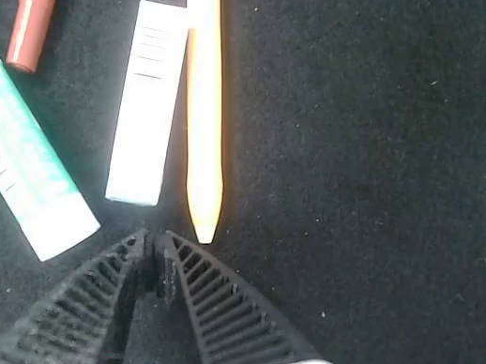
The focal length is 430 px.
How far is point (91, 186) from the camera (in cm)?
14.8
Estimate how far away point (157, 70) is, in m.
0.14
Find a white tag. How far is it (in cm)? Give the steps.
Pixel: (145, 115)
Edges: (131, 202), (165, 5)
Apparent size = √((165 − 131)² + (202 − 5)²) = 200 px
Real size ≈ 6.8 cm
Depth = focal length × real size / apparent size = 430 × 6.8 / 200 = 14.6 cm
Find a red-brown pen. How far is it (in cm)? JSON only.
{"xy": [37, 0], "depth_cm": 14.4}
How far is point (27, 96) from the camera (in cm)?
15.1
